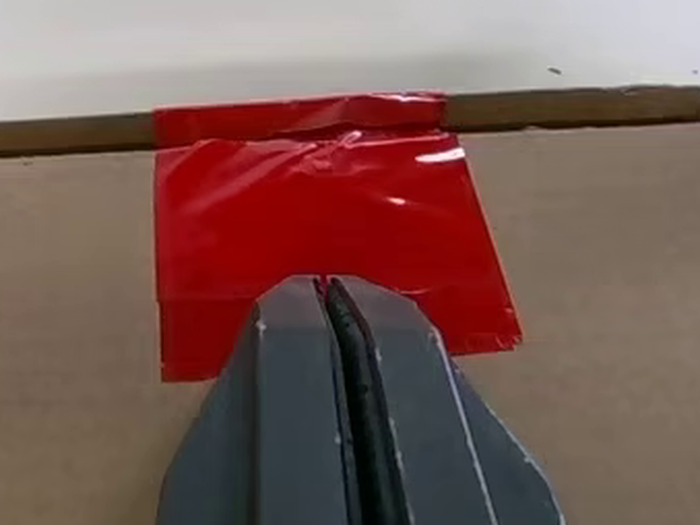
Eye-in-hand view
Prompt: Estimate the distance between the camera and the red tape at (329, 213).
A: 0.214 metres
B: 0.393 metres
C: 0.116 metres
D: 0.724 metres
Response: C: 0.116 metres

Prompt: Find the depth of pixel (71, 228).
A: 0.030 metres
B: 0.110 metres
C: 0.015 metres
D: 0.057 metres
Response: B: 0.110 metres

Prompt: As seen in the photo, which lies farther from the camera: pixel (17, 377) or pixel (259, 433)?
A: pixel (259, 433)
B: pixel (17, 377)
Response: B: pixel (17, 377)

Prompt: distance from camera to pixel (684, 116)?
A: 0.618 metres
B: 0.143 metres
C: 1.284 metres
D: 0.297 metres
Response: B: 0.143 metres

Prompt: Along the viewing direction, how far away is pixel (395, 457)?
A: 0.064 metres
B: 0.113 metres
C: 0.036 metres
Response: A: 0.064 metres

